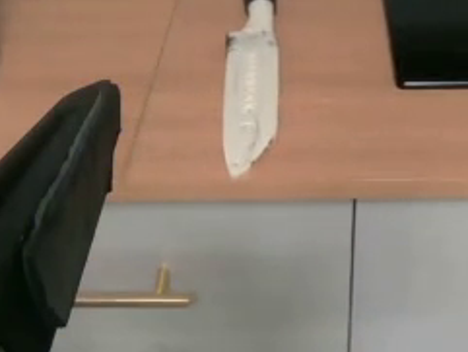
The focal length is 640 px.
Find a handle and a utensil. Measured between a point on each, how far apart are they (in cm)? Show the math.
Handle: pixel (160, 298), depth ≈ 52.3 cm
Utensil: pixel (251, 74), depth ≈ 49.8 cm
Gap in the image plane ≈ 19.8 cm
Depth gap = 52.3 - 49.8 = 2.5 cm
Straight-line distance = sqrt(gap in the image plane^2 + depth gap^2) = sqrt(19.8^2 + 2.5^2) = 20.0 cm
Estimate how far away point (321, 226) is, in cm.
47.6
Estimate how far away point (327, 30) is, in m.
0.559
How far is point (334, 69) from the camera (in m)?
0.522
